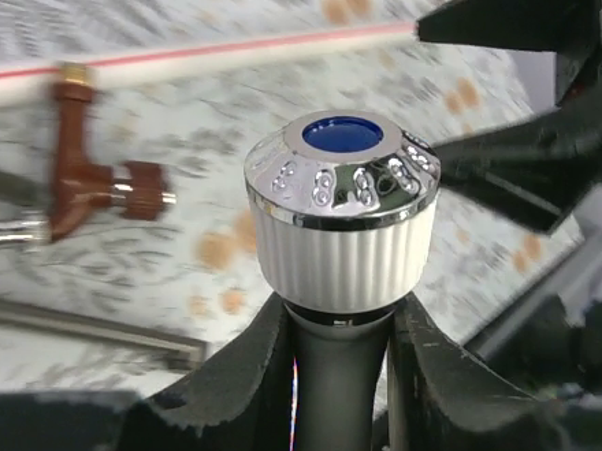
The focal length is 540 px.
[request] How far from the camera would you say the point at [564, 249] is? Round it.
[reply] roughly 27 in
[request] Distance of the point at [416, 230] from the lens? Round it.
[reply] roughly 4 in
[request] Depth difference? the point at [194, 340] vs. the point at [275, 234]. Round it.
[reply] roughly 9 in
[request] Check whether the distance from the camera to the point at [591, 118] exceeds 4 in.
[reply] yes
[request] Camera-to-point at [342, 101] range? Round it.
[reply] roughly 20 in
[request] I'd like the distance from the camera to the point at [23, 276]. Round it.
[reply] roughly 13 in
